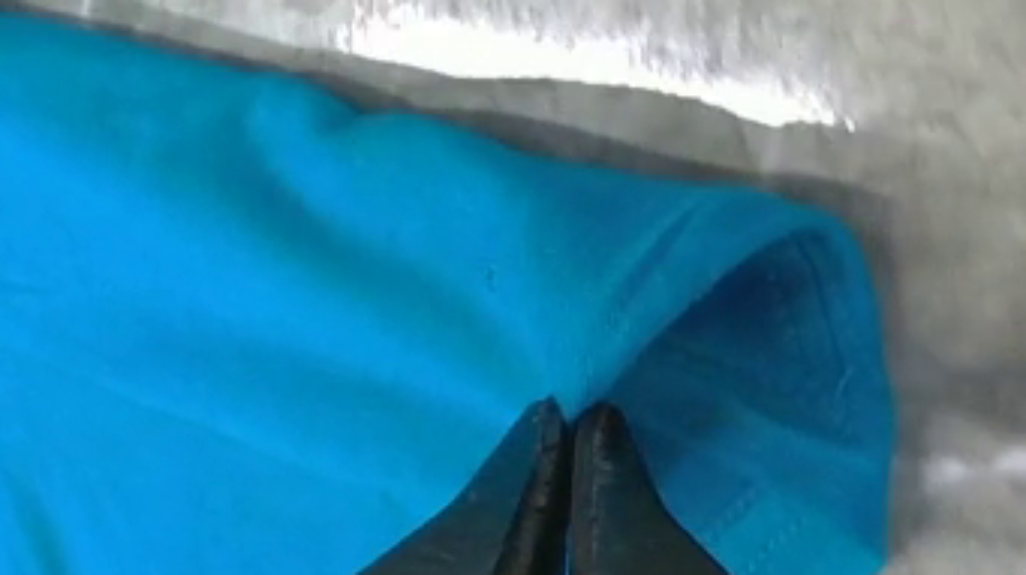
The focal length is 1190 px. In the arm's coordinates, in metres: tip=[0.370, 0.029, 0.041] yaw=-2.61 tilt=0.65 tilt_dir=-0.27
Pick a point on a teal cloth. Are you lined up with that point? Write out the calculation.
Teal cloth: pixel (46, 326)
Going straight down, the gripper lands at: (646, 363)
Gap right in the picture ~ -0.143 m
Gap up in the picture ~ -0.031 m (measured in the arm's xy plane; from this camera angle, the point appears above the landing spot)
Picture right, in the arm's axes = (cos(yaw), sin(yaw)) = (cos(-2.61), sin(-2.61)) = (-0.862, -0.507)
Picture up, in the arm's axes = (-sin(yaw), cos(yaw)) = (0.507, -0.862)
Move = gap right * picture right + gap up * picture up = -0.143 * (-0.862, -0.507) + (-0.031) * (0.507, -0.862) = (0.108, 0.099) m
Goal = tip + move = (0.370, 0.029) + (0.108, 0.099) = (0.478, 0.128) m
Distance to move = sqrt(0.108**2 + 0.099**2) = 0.147 m
Lined up (within 0.02 m)? 0.147 >= 0.02, so no
